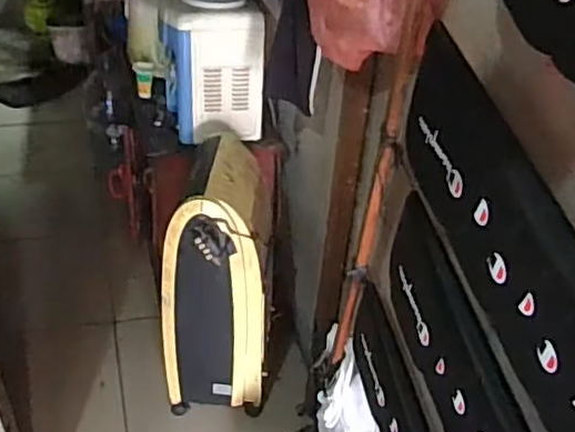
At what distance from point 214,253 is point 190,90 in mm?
523

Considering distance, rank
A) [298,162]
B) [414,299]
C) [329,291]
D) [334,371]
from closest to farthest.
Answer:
[414,299], [334,371], [329,291], [298,162]

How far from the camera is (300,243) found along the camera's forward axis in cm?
211.2

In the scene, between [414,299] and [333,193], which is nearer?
[414,299]

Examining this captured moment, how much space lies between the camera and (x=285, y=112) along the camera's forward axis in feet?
6.941

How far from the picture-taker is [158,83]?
2.172 m

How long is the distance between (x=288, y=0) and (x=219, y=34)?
0.339m

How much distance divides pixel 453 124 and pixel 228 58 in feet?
3.510

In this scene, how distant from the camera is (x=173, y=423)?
1.903 metres

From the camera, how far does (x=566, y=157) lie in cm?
89.4

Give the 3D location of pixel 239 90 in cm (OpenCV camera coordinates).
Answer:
(-13.1, -33.8, 192.3)

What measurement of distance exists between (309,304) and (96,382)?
698 millimetres

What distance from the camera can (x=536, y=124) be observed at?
0.943 m

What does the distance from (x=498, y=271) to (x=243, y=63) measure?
1.231 m

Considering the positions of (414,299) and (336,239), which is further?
(336,239)

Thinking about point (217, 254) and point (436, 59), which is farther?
point (217, 254)

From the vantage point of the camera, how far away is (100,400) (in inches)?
77.45

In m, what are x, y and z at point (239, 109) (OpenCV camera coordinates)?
(-0.133, -0.292, 1.951)

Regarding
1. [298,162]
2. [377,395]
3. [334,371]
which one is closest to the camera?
[377,395]

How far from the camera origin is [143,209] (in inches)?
95.74

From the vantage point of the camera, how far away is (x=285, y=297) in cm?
216.6

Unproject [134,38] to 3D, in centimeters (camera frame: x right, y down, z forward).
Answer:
(-47.9, -55.0, 223.6)

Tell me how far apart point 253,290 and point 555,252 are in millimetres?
1059
